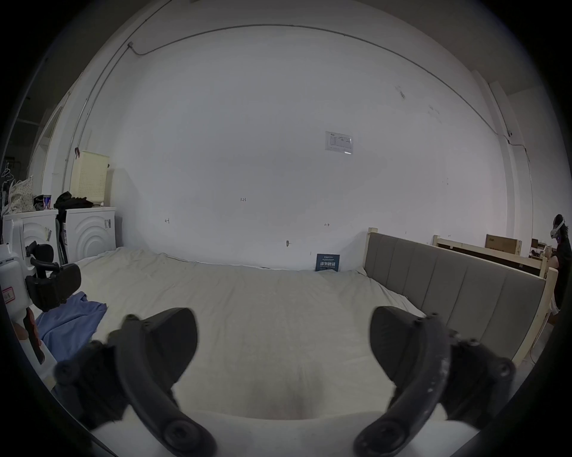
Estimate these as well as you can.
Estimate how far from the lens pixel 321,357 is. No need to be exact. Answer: Close to 15 inches.
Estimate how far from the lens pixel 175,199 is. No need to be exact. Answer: Close to 45 inches.
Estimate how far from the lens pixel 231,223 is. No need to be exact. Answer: Close to 46 inches.
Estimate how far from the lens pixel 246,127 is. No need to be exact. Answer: Close to 44 inches.
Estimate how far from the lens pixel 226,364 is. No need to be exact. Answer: Close to 13 inches.
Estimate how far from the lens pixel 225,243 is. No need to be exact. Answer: Close to 46 inches.
